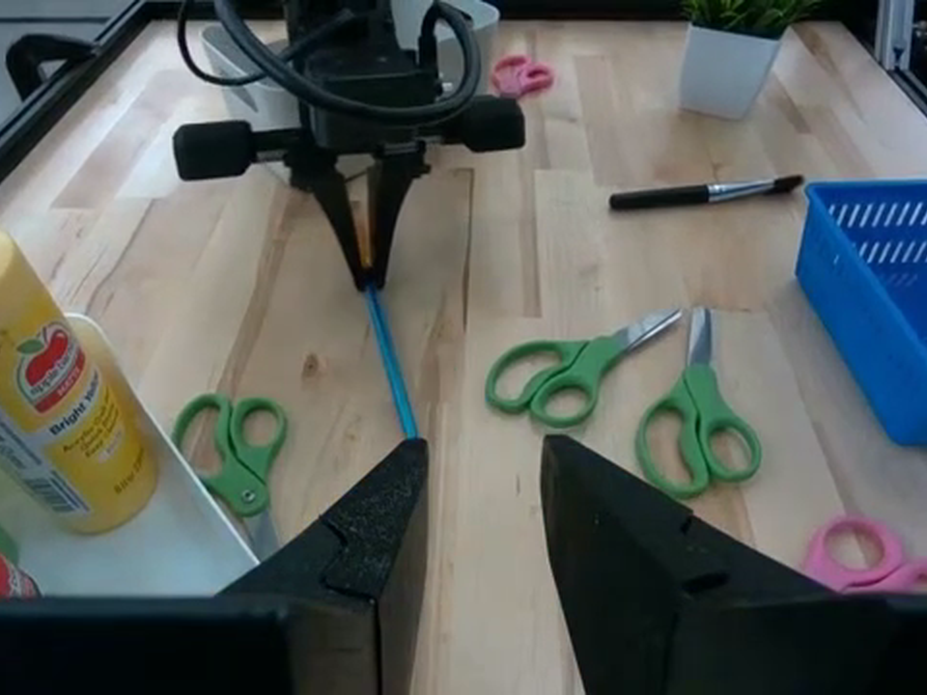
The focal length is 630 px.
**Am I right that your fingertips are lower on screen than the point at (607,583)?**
no

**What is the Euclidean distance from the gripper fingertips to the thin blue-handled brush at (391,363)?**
roughly 233 mm

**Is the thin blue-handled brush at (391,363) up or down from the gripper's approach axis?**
down

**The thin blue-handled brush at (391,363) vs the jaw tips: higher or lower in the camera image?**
higher

